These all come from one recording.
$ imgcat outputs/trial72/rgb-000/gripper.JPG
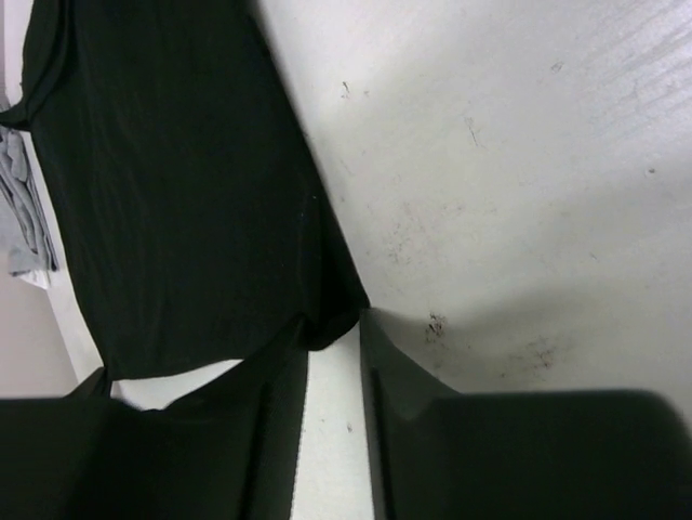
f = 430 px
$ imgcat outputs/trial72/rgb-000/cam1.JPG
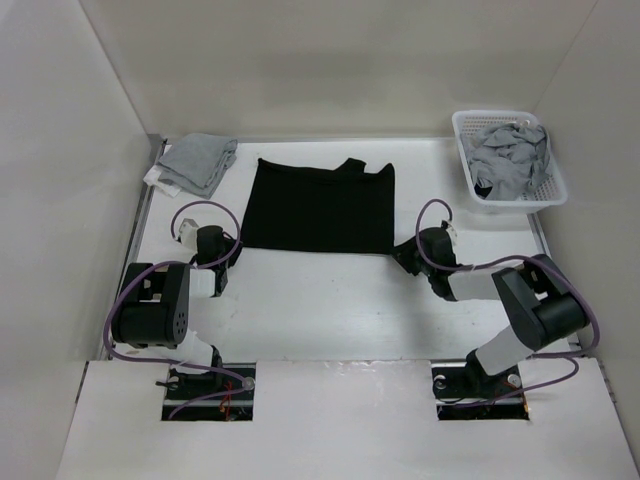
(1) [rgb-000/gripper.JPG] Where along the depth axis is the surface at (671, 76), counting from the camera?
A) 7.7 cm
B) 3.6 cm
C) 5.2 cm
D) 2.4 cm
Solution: A
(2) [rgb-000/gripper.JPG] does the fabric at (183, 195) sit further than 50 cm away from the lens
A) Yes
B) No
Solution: B
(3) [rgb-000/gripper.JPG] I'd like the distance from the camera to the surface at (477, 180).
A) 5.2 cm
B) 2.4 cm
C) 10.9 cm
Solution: C
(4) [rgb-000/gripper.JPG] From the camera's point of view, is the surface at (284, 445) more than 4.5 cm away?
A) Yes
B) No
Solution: A
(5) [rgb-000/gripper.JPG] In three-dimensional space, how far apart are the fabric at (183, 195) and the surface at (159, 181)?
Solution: 2.6 cm
